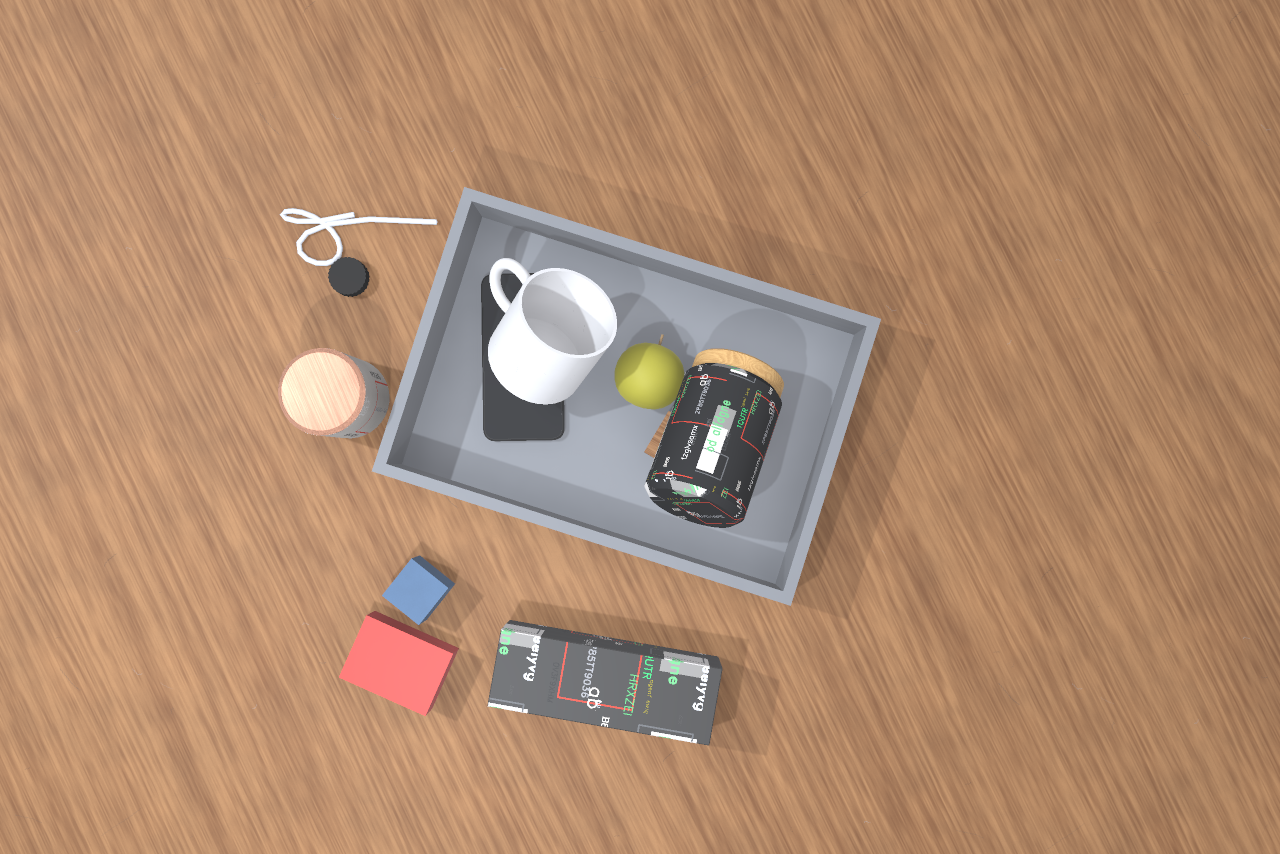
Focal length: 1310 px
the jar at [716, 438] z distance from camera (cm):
108.8
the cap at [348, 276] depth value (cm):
119.6
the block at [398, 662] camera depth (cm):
116.3
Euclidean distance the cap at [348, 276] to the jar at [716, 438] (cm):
37.8
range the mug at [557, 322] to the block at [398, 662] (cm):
33.6
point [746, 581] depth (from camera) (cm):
112.5
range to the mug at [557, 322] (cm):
118.7
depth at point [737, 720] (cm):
119.6
